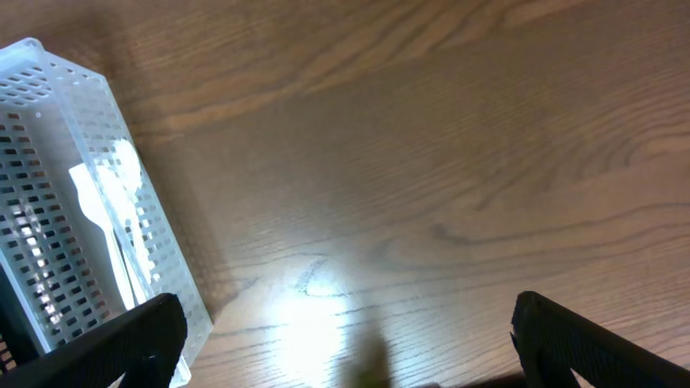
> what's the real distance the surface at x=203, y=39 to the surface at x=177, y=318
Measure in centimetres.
36.3 cm.
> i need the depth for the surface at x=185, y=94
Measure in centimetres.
38.7 cm.
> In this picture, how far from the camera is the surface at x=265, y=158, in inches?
15.4 in.
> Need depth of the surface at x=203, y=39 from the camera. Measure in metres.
0.378 m.
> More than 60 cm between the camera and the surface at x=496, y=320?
No.
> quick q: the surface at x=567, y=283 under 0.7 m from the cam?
Yes.
